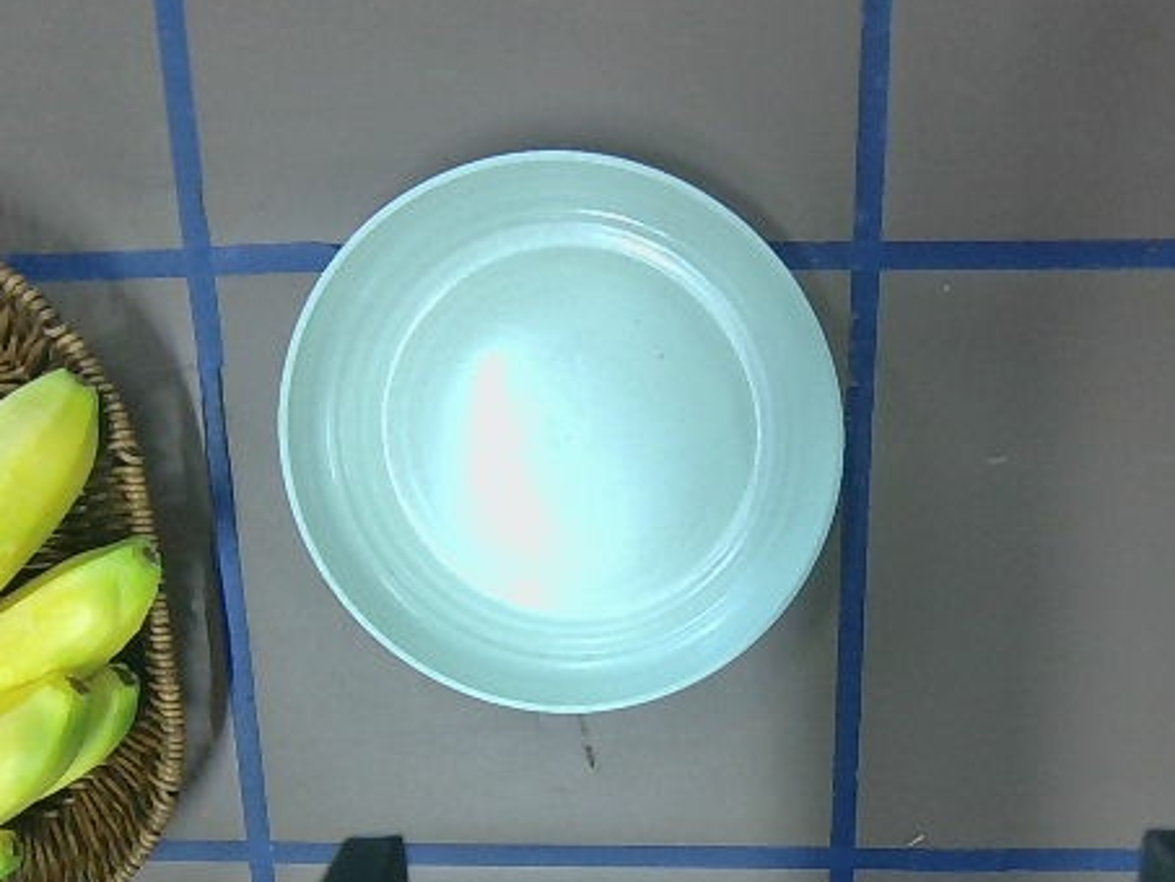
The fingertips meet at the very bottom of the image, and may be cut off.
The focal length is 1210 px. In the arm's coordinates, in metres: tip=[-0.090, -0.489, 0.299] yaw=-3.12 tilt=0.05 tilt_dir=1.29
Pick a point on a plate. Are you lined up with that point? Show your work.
Plate: pixel (564, 405)
Spot straight below the gripper: (744, 471)
Error right in the image: about -0.065 m
Error up in the image: about 0.024 m
Image right, in the arm's axes = (cos(yaw), sin(yaw)) = (cos(-3.12), sin(-3.12)) = (-1.000, -0.022)
Image up, in the arm's axes = (-sin(yaw), cos(yaw)) = (0.022, -1.000)
Move = error right * image right + error up * image up = -0.065 * (-1.000, -0.022) + 0.024 * (0.022, -1.000) = (0.066, -0.023) m
New position = tip + move = (-0.090, -0.489) + (0.066, -0.023) = (-0.024, -0.512) m
Distance to move = sqrt(0.066^2 + (-0.023)^2) = 0.070 m
Lined up (within 0.02 m)? 0.070 >= 0.02, so no
